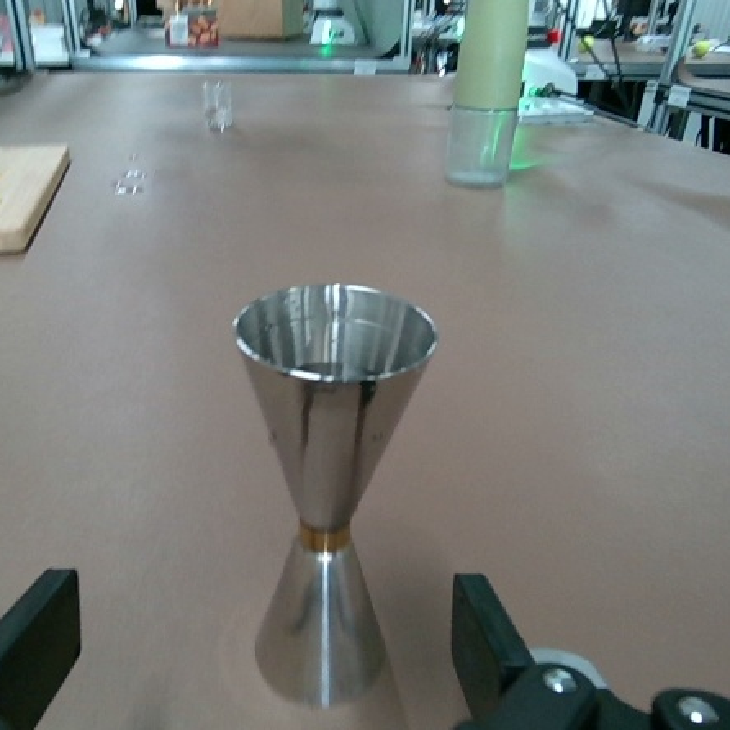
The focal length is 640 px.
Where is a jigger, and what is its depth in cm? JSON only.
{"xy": [333, 419], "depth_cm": 14.8}
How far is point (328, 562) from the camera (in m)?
0.190
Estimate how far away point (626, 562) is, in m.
0.235
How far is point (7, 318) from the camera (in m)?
0.403
